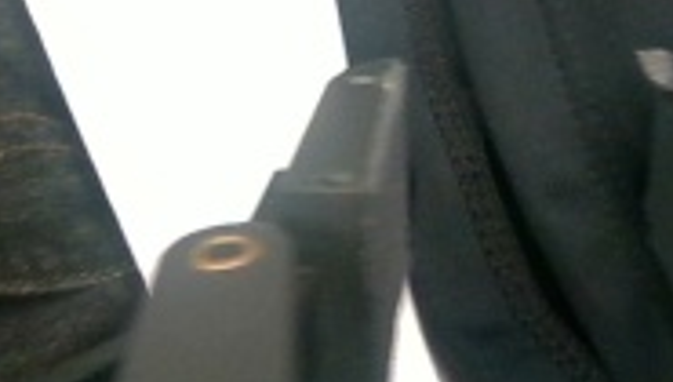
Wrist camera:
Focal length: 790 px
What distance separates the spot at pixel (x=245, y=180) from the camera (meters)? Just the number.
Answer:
0.105
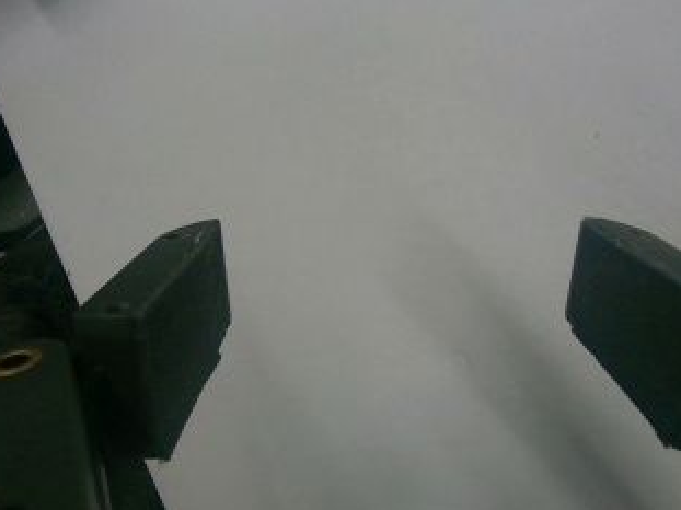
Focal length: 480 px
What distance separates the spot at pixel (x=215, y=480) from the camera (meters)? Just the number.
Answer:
0.154
